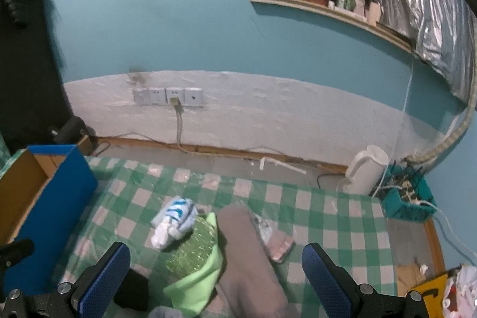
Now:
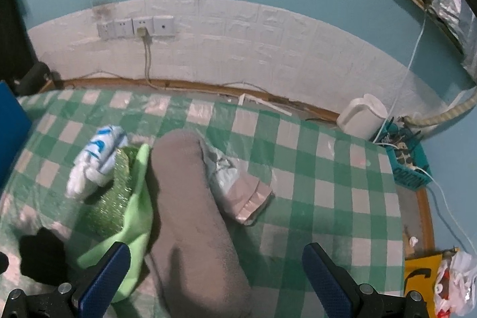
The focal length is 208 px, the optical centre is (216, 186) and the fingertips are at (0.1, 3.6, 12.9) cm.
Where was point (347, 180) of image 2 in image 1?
[347, 227]
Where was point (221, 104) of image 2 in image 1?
[257, 181]
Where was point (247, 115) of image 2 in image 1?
[275, 188]
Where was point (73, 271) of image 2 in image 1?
[154, 300]
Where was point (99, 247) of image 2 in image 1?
[179, 282]
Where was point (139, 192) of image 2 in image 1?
[217, 244]
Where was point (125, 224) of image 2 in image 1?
[207, 264]
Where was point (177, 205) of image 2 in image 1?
[240, 251]
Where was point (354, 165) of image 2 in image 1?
[352, 215]
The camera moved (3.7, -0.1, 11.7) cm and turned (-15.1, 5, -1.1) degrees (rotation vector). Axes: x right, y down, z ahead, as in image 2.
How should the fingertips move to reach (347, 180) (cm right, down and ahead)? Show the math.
In image 1: (347, 227)
Lens distortion: too large to triangulate
Depth ≈ 24.4 cm
Right of the camera ≈ 18.1 cm
Down from the camera ≈ -0.8 cm
From the fingertips = (right, down, depth) − fingertips = (18.1, -0.8, 24.4) − (0.1, 3.6, 12.9) = (18.0, -4.4, 11.5) cm
Would the fingertips close on that exact spot? no
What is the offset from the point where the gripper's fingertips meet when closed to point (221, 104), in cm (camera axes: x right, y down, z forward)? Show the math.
In image 1: (257, 181)
Lens distortion: too large to triangulate
Depth ≈ 25.9 cm
Right of the camera ≈ 0.7 cm
Down from the camera ≈ -10.9 cm
From the fingertips = (right, down, depth) − fingertips = (0.7, -10.9, 25.9) − (0.1, 3.6, 12.9) = (0.6, -14.5, 13.0) cm
Would the fingertips close on that exact spot? no
